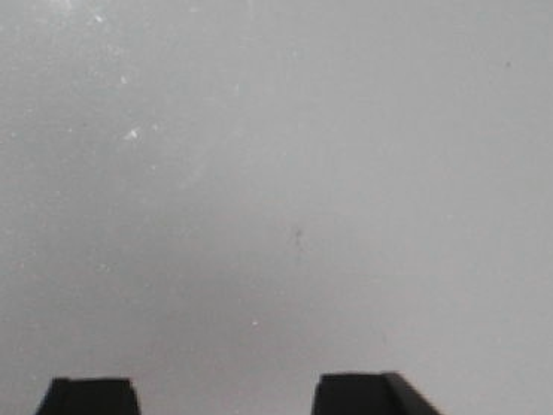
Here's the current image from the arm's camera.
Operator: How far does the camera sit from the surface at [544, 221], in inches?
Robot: Looks like 10.9 in.
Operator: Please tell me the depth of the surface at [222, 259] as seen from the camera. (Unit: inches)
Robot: Approximately 10.1 in.
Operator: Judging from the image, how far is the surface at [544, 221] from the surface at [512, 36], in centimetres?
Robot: Around 7.3 cm.
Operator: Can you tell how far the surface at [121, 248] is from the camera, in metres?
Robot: Roughly 0.252 m from the viewpoint.
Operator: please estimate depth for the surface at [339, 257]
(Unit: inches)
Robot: Close to 10.3 in.
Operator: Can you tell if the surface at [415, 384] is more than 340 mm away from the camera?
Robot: no
